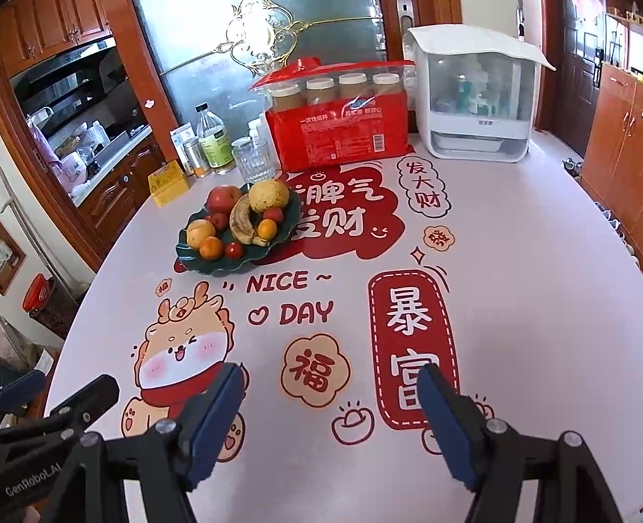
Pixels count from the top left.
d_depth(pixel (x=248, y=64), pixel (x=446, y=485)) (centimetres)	41
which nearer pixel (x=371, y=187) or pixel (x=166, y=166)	pixel (x=371, y=187)
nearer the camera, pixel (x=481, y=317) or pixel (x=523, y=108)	pixel (x=481, y=317)
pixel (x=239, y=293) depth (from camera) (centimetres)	41
